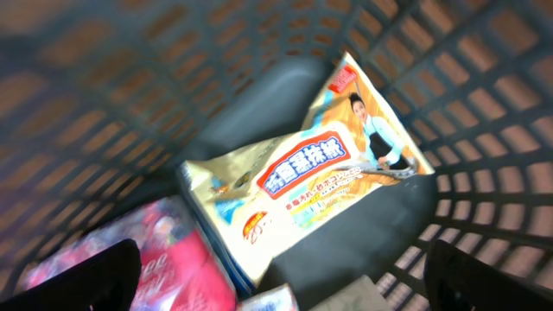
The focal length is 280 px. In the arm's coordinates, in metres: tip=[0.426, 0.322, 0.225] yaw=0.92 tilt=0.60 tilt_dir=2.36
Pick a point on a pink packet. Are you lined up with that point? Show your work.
Pink packet: pixel (164, 258)
Going straight down, the gripper lands at: (260, 218)
Offset right in the picture: about -0.078 m
Offset up in the picture: about -0.032 m
Picture right, in the arm's axes = (cos(yaw), sin(yaw)) = (cos(0.92), sin(0.92)) = (0.606, 0.796)
Picture up, in the arm's axes = (-sin(yaw), cos(yaw)) = (-0.796, 0.606)
Move = offset right * picture right + offset up * picture up = -0.078 * (0.606, 0.796) + (-0.032) * (-0.796, 0.606) = (-0.022, -0.081) m
Target = tip + move = (0.426, 0.322) + (-0.022, -0.081) = (0.404, 0.241) m
Length of the move = sqrt((-0.022)^2 + (-0.081)^2) = 0.084 m
Lined up (within 0.02 m)? 0.084 >= 0.02, so no
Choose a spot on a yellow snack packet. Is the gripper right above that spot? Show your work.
Yellow snack packet: pixel (320, 176)
Going straight down, the gripper lands at: (260, 218)
Offset right in the picture: about 0.052 m
Offset up in the picture: about 0.039 m
Picture right, in the arm's axes = (cos(yaw), sin(yaw)) = (cos(0.92), sin(0.92)) = (0.606, 0.796)
Picture up, in the arm's axes = (-sin(yaw), cos(yaw)) = (-0.796, 0.606)
Move = offset right * picture right + offset up * picture up = 0.052 * (0.606, 0.796) + 0.039 * (-0.796, 0.606) = (0.000, 0.065) m
Target = tip + move = (0.426, 0.322) + (0.000, 0.065) = (0.426, 0.387) m
Length of the move = sqrt(0.000^2 + 0.065^2) = 0.065 m
Lined up (within 0.02 m)? 0.065 >= 0.02, so no
